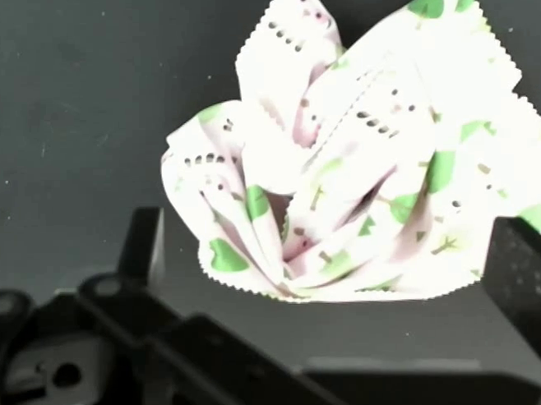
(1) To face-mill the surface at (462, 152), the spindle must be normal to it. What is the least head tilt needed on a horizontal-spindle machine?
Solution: 46°
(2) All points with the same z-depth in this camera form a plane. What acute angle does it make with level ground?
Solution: 29°
